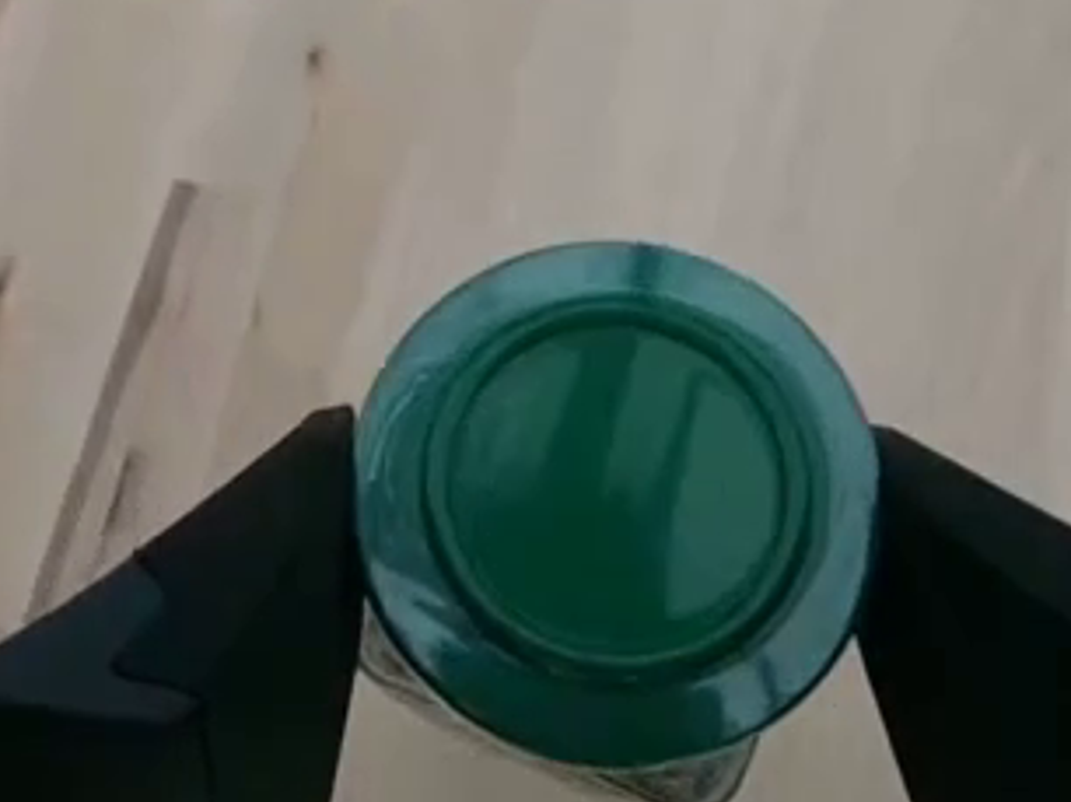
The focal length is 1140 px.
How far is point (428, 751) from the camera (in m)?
0.219
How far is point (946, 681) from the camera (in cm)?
8.4
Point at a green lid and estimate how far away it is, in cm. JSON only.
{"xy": [610, 499], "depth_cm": 9.4}
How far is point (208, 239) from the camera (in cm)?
41.3
